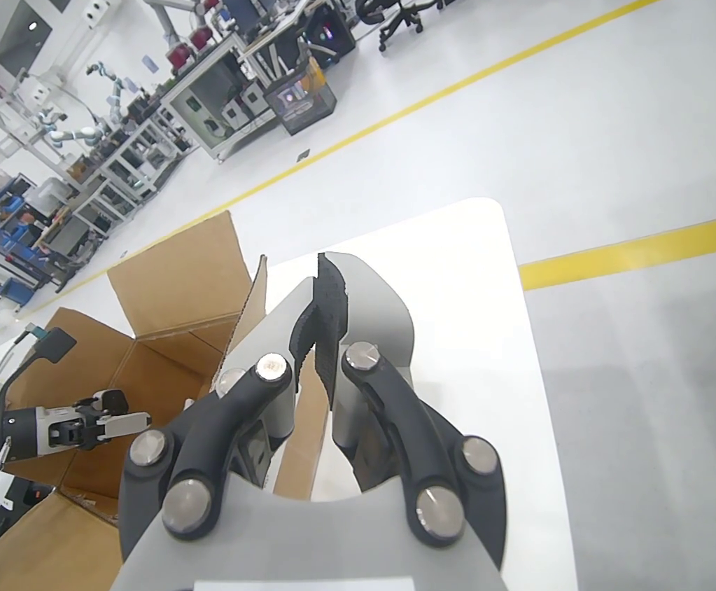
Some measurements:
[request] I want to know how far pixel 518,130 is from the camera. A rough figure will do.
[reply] 143 cm
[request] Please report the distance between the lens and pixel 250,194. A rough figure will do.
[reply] 237 cm
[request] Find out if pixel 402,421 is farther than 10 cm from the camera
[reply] nope
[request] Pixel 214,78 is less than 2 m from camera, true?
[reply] nope
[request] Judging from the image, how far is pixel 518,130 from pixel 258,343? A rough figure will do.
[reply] 167 cm
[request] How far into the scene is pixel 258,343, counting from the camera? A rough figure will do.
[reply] 9 cm
